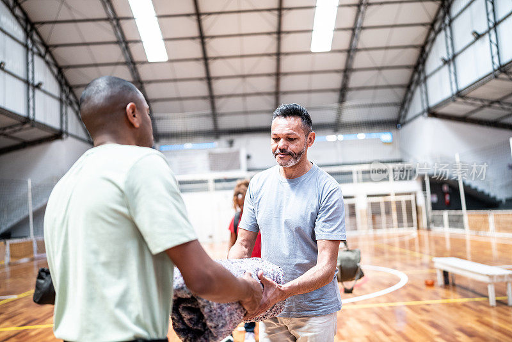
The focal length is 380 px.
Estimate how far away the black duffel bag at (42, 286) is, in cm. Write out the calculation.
Edge pixels: (44, 267), (44, 305)
Real span ≈ 32.3 cm
Apparent span = 305 − 267 = 38 px
Depth = focal length × real span ÷ apparent span = 380 × 32.3 ÷ 38 = 323.0 cm
